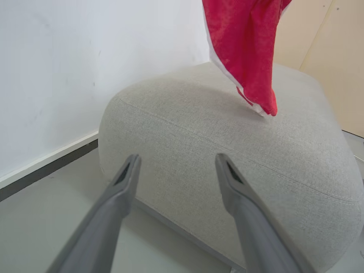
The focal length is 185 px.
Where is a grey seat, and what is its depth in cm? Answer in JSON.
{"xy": [234, 151], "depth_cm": 31.5}
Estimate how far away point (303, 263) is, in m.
0.052
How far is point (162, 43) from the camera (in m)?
0.802
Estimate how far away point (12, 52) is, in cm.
38.0
